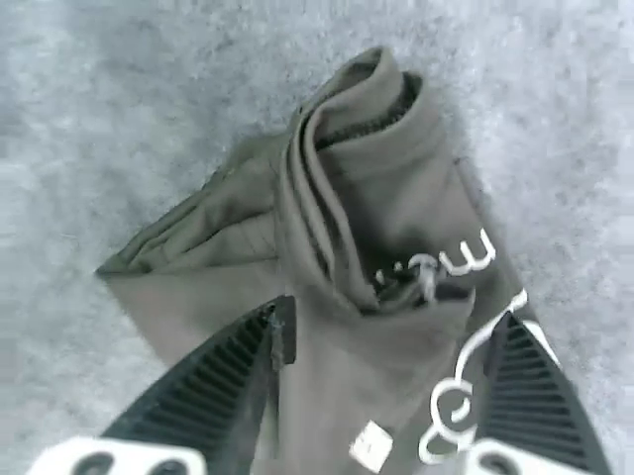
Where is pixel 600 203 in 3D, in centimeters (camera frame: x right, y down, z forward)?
(11.6, -1.5, 19.0)

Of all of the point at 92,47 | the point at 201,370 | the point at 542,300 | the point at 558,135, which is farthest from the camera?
the point at 542,300

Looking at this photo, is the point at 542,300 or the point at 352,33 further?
the point at 542,300

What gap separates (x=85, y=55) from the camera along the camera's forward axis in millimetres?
157

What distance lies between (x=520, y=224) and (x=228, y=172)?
0.403ft

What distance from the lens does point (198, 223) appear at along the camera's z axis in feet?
0.519

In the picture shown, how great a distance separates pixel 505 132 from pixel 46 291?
19.7 cm

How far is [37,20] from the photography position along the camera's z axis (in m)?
0.152

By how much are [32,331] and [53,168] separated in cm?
7.2

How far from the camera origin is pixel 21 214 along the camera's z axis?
173 millimetres

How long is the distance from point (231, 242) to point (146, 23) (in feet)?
0.267

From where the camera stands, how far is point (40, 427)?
20.5cm

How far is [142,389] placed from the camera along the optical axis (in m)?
0.203

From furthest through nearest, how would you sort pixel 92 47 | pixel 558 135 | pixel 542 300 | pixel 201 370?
pixel 542 300, pixel 558 135, pixel 92 47, pixel 201 370

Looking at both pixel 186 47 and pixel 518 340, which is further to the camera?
pixel 186 47

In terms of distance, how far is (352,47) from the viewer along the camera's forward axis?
163mm

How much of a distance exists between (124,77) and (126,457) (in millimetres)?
135

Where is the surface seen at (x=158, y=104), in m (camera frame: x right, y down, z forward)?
(-0.062, -0.049, 0.164)

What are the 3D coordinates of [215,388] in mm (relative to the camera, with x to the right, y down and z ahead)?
(-23, 31, 93)

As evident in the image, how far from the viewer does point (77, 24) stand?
0.154 meters

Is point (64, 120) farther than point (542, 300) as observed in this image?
No

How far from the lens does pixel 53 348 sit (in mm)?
192
